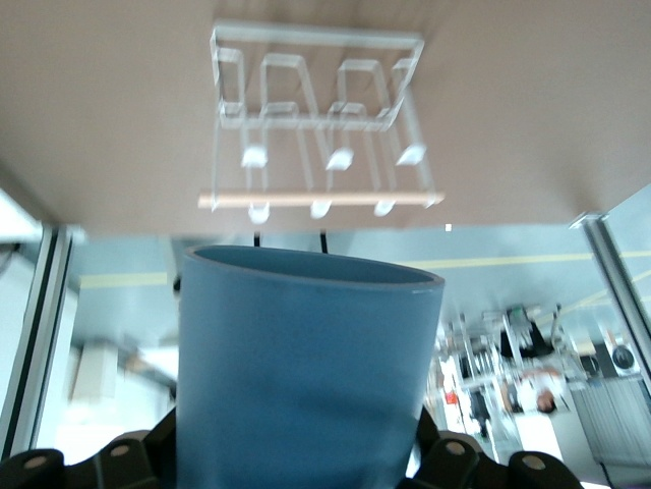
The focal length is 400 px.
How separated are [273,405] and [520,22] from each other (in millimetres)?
492

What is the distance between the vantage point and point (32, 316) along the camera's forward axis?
65.3 cm

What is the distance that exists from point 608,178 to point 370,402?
864 millimetres

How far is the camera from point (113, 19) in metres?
0.373

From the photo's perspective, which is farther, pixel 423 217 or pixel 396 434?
pixel 423 217

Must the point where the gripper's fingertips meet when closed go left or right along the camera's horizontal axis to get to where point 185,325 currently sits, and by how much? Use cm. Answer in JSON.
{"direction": "left", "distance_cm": 2.7}

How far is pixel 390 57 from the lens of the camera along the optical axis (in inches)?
17.61

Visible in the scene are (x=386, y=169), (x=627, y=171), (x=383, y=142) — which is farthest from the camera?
(x=627, y=171)

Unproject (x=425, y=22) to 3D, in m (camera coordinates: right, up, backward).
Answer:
(0.102, 0.238, -0.413)

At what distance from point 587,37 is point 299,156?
0.384 meters

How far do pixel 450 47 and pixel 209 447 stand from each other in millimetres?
476

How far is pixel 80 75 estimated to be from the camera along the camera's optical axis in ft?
1.392

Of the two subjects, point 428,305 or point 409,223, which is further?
point 409,223

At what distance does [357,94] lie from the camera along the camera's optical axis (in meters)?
0.492

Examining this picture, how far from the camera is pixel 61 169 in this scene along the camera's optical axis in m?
0.561

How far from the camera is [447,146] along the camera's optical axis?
0.607 m

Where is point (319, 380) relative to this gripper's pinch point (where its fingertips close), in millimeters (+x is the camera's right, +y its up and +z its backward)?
(8, 33, 75)

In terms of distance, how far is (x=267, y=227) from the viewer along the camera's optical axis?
781 mm

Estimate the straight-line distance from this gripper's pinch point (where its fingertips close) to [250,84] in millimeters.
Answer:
399

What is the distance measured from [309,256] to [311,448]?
0.079 meters

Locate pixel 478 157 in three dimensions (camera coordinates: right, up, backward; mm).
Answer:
(246, 150, -645)

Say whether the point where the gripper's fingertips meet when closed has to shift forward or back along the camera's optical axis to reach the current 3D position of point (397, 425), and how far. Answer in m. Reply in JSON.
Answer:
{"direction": "back", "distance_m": 0.063}

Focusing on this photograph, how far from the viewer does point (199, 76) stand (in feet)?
1.451

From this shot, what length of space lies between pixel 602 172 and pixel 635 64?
273mm

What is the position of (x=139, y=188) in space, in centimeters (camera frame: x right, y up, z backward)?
(-30.0, 9.5, -62.2)

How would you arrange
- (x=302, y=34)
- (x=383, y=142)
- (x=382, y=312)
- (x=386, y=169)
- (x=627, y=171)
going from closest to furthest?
(x=382, y=312), (x=302, y=34), (x=383, y=142), (x=386, y=169), (x=627, y=171)

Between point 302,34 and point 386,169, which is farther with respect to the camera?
point 386,169
